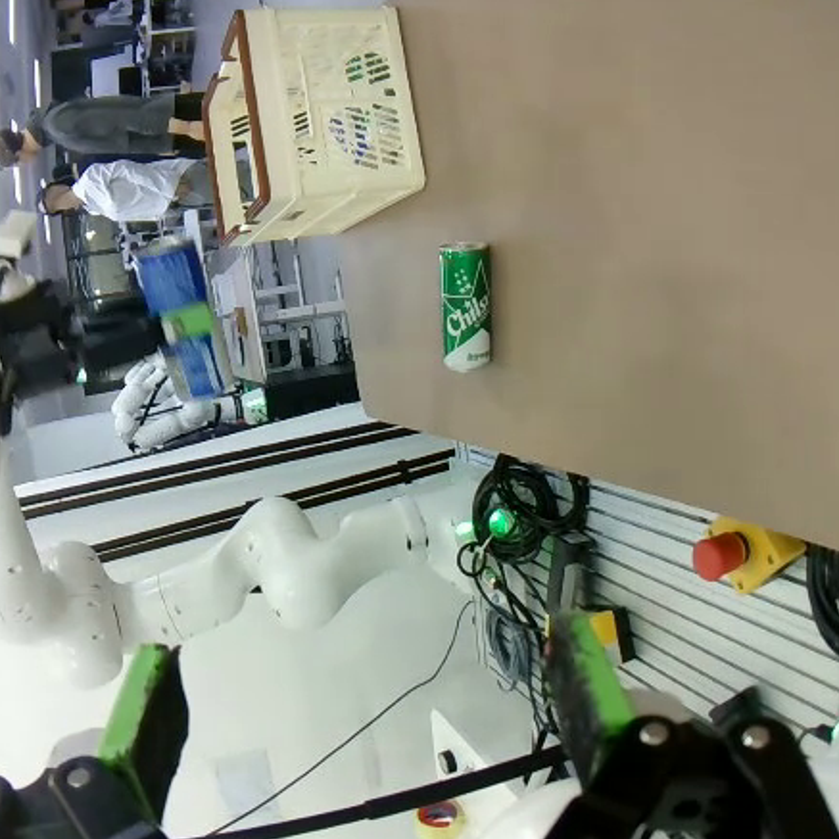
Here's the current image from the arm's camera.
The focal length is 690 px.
### Set the gripper width for the green can: how wide is it? Answer in a sentence.
The width of the green can is 53mm.

### Guess the length of the green can. Answer in a sentence.
The longest measurement of the green can is around 134mm.

### What is the distance between the camera and the basket? Answer in a sentence.
Looking through the camera, the basket is about 747mm away.

